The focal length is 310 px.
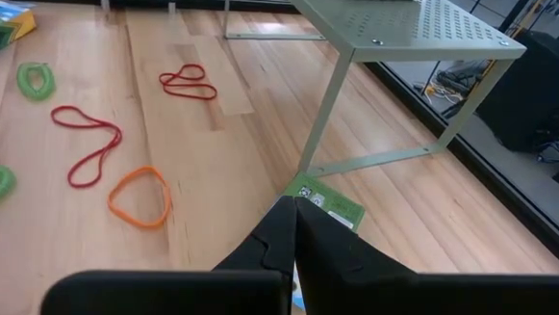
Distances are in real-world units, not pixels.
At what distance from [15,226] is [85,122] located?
128 millimetres

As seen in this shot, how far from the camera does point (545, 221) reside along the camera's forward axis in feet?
1.180

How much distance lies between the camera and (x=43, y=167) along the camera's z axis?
27.7cm

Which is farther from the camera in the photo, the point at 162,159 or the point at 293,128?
the point at 293,128

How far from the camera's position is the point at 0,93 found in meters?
0.325

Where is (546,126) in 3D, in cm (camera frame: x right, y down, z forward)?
(169.9, -19.6, 201.8)

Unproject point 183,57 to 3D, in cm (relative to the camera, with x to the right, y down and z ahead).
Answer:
(-14.3, -14.9, 45.5)

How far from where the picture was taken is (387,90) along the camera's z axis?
527 millimetres

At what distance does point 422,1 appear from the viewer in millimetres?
376

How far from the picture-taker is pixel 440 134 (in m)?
0.455

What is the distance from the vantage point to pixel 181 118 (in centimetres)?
36.5

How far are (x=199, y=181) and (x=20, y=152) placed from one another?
0.168m

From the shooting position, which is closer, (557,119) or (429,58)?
(429,58)

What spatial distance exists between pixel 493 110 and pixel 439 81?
53.3cm

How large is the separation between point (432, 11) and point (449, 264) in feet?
0.902

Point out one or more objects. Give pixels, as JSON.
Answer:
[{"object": "packet", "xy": [321, 201]}]

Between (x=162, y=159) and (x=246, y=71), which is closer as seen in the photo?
(x=162, y=159)

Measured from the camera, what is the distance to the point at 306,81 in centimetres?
48.7
